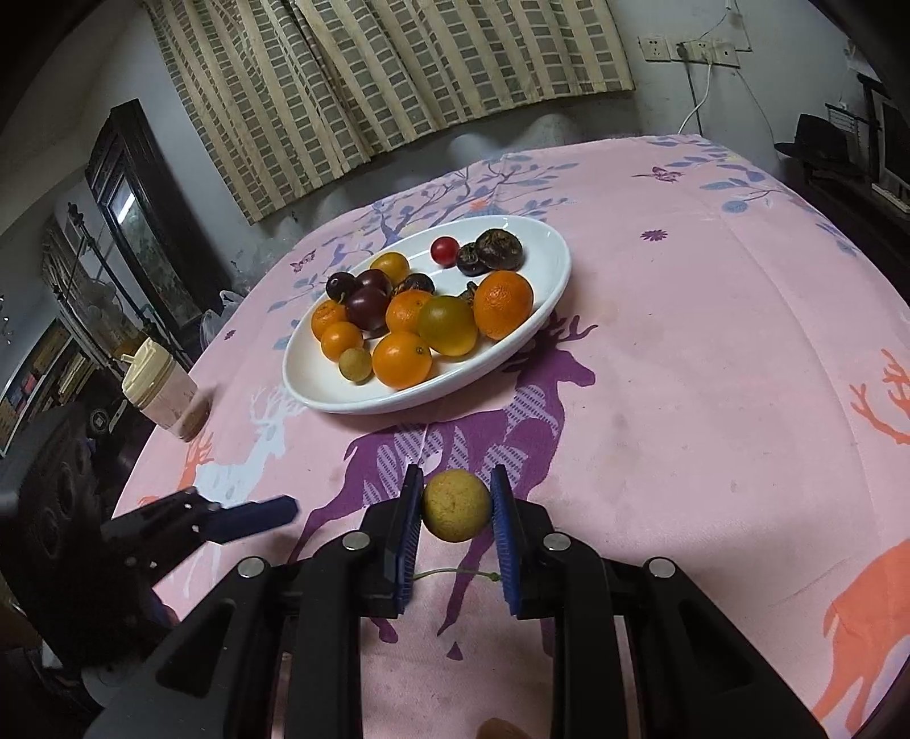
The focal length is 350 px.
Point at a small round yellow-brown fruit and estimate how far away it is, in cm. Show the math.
Position in the image: (456, 496)
Opposite edges: (457, 469), (457, 542)
Span in the image = 542 - 469 = 73 px
Real span ~ 2.5 cm
Depth = focal length * real span / span in the image = 350 * 2.5 / 73 = 12.0 cm
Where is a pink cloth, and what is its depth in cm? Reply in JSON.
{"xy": [703, 430], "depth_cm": 14.1}
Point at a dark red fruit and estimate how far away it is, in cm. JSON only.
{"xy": [443, 250], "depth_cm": 32.8}
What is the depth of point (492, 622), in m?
0.126
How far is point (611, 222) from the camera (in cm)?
30.1
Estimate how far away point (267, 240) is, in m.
1.251
